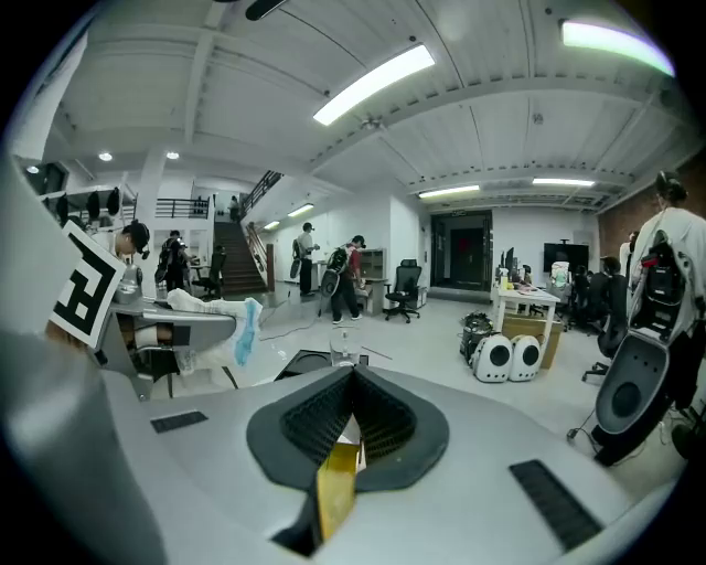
Prompt: Order the spot at pixel (416, 246) and the spot at pixel (377, 272) by distance to the camera: which is closest?
Response: the spot at pixel (377, 272)

Prompt: How far into the scene is the spot at pixel (436, 278), counting from the camera? (in metres)
Response: 4.80 metres

Prompt: Depth estimate for the spot at pixel (351, 216), please. (in metres)
Response: 3.63 metres

Prompt: Estimate the real-world distance between the spot at pixel (351, 216) and the spot at pixel (400, 342). (in metres)
Response: 2.85 metres

